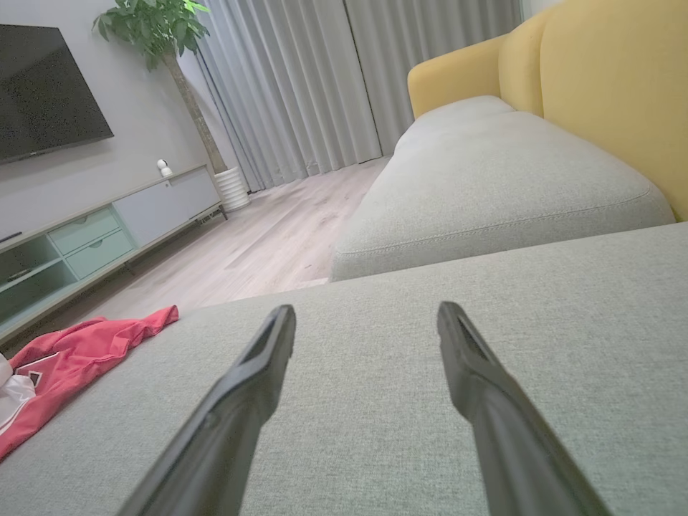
<question>Measured from the camera, is point (x=568, y=241) farther than point (x=571, y=375)? Yes or no?</question>
<answer>yes</answer>
<question>Measured from the camera, is point (x=13, y=92) farther than point (x=283, y=477)? Yes or no?</question>
<answer>yes</answer>
<question>Measured from the camera, is point (x=597, y=458) farther than point (x=395, y=408)? Yes or no?</question>
<answer>no</answer>
